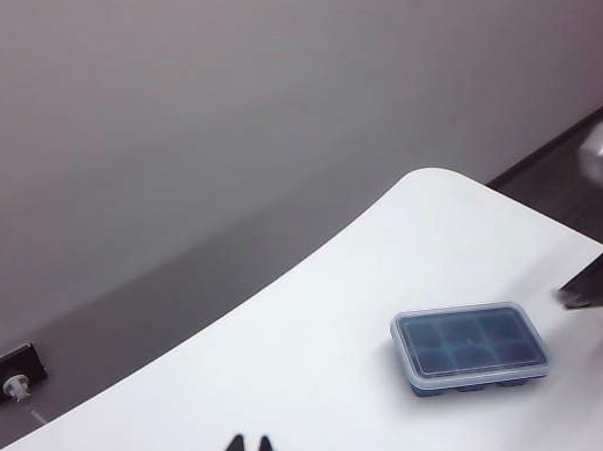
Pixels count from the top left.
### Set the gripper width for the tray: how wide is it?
Close to 2.7 inches.

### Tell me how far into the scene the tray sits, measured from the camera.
16.0 inches or so.

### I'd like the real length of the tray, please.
I'd put the tray at 4.5 inches.

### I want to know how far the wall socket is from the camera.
It's about 30.3 inches away.

